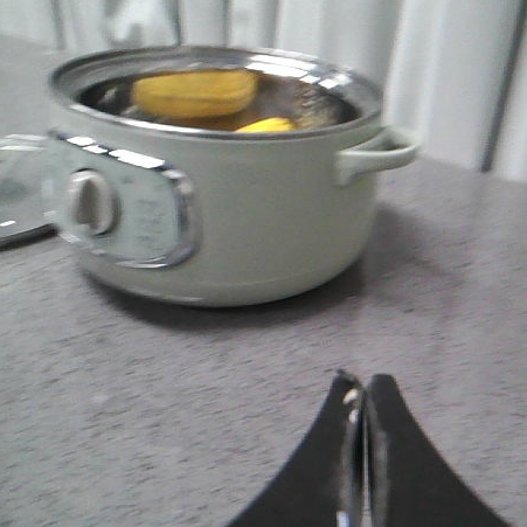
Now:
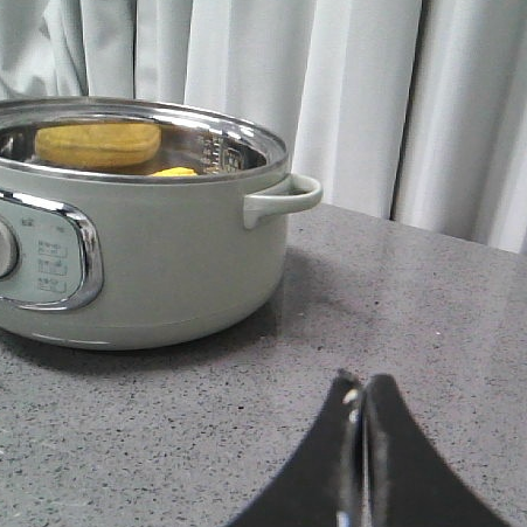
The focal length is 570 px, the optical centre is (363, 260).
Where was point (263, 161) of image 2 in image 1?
[356, 113]
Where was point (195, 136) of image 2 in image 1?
[288, 85]
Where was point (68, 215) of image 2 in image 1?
[165, 173]
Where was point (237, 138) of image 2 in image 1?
[330, 87]
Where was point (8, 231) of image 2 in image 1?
[110, 188]
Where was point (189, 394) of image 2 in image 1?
[279, 354]
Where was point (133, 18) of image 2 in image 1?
out of view
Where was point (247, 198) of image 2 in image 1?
[340, 154]
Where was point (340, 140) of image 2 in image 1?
[435, 85]
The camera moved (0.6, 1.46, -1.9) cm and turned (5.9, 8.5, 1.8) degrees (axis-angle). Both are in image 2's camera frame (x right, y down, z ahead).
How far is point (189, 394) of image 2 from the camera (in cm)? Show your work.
Same point in image 1: (279, 354)
Lens distortion: small
Without the rotation = (279, 354) rotated by (-5.9, -8.5, -1.8) degrees = (191, 424)
Disparity in y = 424 - 394 = 30 px
Pixels from centre = 424 - 260 = 164 px
Depth = (focal length * move down - pixels from centre * move ahead) / disparity = (570 * 1.46 - 164 * (-1.9)) / 30 = (832.2 - (-311.6)) / 30 = 1143.8 / 30 = 38.1 cm
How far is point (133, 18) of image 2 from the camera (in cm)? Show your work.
Same point in image 1: out of view, so can't triangulate
Depth by eye: about 79.6 cm
